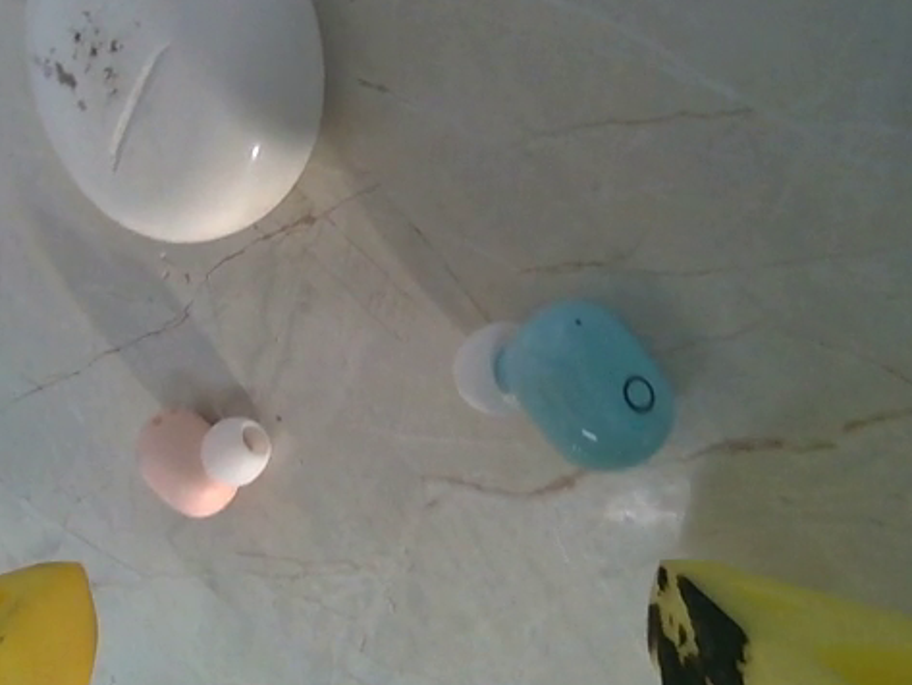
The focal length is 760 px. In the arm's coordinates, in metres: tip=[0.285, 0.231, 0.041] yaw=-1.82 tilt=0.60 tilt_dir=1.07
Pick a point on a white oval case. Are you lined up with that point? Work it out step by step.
White oval case: pixel (176, 53)
Spot straight below the gripper: (474, 494)
Offset right in the picture ≈ -0.032 m
Offset up in the picture ≈ 0.064 m
Picture right, in the arm's axes = (cos(yaw), sin(yaw)) = (cos(-1.82), sin(-1.82)) = (-0.247, -0.969)
Picture up, in the arm's axes = (-sin(yaw), cos(yaw)) = (0.969, -0.247)
Move = offset right × picture right + offset up × picture up = -0.032 × (-0.247, -0.969) + 0.064 × (0.969, -0.247) = (0.070, 0.015) m
New position = tip + move = (0.285, 0.231) + (0.070, 0.015) = (0.355, 0.246) m
Length of the move = √(0.070² + 0.015²) = 0.072 m
Lined up (within 0.02 m)? 0.072 ≥ 0.02, so no
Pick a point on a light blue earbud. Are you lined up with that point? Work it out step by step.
Light blue earbud: pixel (579, 384)
Spot straight below the gripper: (474, 494)
Offset right in the picture ≈ 0.019 m
Offset up in the picture ≈ 0.027 m
Picture right, in the arm's axes = (cos(yaw), sin(yaw)) = (cos(-1.82), sin(-1.82)) = (-0.247, -0.969)
Picture up, in the arm's axes = (-sin(yaw), cos(yaw)) = (0.969, -0.247)
Move = offset right × picture right + offset up × picture up = 0.019 × (-0.247, -0.969) + 0.027 × (0.969, -0.247) = (0.021, -0.025) m
New position = tip + move = (0.285, 0.231) + (0.021, -0.025) = (0.306, 0.206) m
Length of the move = √(0.021² + (-0.025)²) = 0.033 m
Lined up (within 0.02 m)? 0.033 ≥ 0.02, so no
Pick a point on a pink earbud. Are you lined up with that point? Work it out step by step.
Pink earbud: pixel (197, 462)
Spot straight below the gripper: (474, 494)
Offset right in the picture ≈ -0.051 m
Offset up in the picture ≈ -0.006 m, after correcting for the viewing angle (in raw pixels, the point is above the landing spot)
Picture right, in the arm's axes = (cos(yaw), sin(yaw)) = (cos(-1.82), sin(-1.82)) = (-0.247, -0.969)
Picture up, in the arm's axes = (-sin(yaw), cos(yaw)) = (0.969, -0.247)
Move = offset right × picture right + offset up × picture up = -0.051 × (-0.247, -0.969) + (-0.006) × (0.969, -0.247) = (0.007, 0.051) m
New position = tip + move = (0.285, 0.231) + (0.007, 0.051) = (0.292, 0.282) m
Length of the move = √(0.007² + 0.051²) = 0.051 m
Lined up (within 0.02 m)? 0.051 ≥ 0.02, so no
